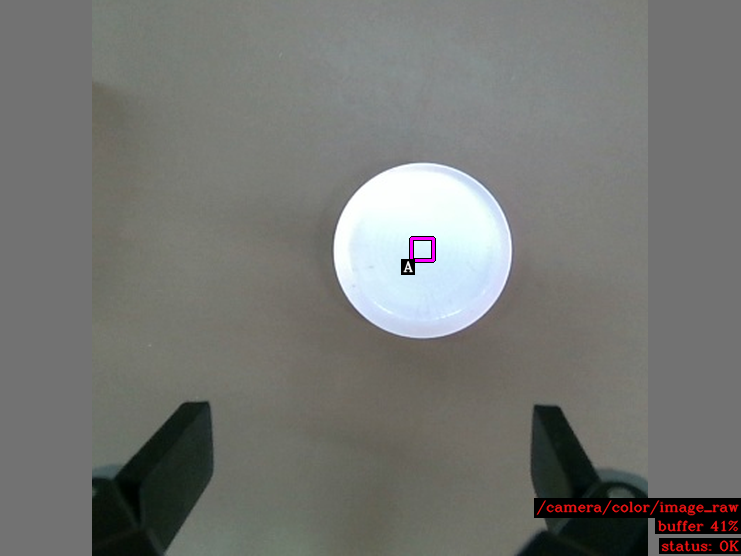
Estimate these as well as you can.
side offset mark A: right: 2.4 centimeters
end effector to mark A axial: 41.3 centimeters
